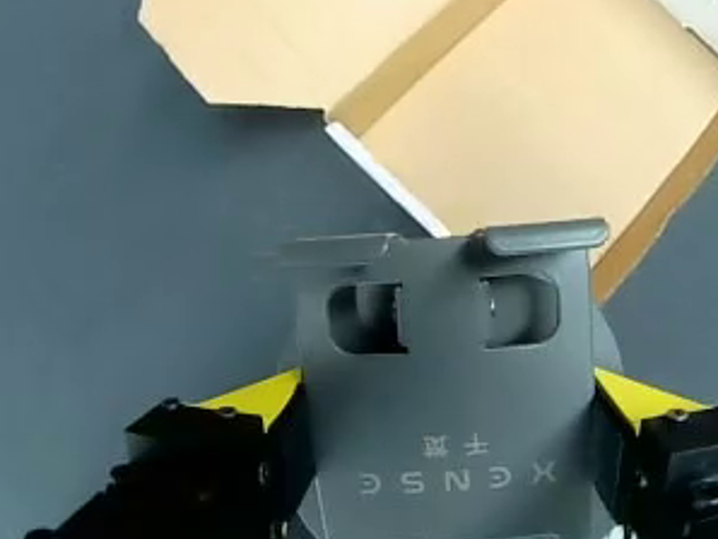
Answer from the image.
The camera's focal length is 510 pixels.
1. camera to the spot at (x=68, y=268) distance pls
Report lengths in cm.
around 29.9 centimetres
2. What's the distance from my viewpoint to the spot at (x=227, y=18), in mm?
around 208 millimetres
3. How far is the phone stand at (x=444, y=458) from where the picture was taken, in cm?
around 9.5 centimetres
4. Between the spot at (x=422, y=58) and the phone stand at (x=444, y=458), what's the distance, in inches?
around 8.1 inches
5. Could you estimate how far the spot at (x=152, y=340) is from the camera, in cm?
around 28.6 centimetres
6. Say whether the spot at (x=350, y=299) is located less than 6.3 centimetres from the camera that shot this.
no
